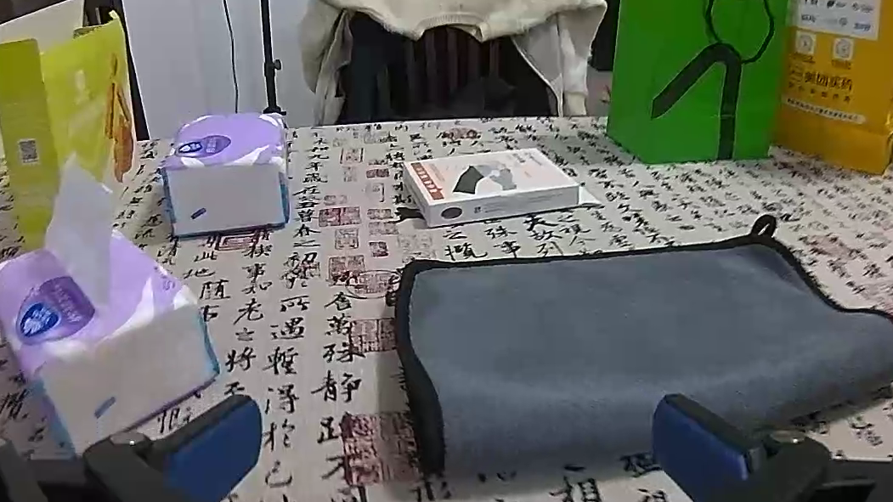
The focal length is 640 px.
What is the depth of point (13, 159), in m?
0.402
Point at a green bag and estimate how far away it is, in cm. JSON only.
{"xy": [700, 35], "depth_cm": 59.0}
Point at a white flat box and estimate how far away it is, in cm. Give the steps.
Position in the image: (492, 183)
Opposite edges: (408, 196), (568, 176)
Span in the image = sqrt((568 - 408)^2 + (196 - 176)^2) = 161 px
Physical span ≈ 13.8 cm
Depth = focal length * physical span / span in the image = 640 * 13.8 / 161 = 54.9 cm
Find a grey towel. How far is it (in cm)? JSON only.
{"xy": [631, 351], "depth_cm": 34.4}
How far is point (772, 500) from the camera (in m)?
0.074
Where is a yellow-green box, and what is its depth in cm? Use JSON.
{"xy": [63, 113], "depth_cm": 41.3}
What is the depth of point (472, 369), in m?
0.315
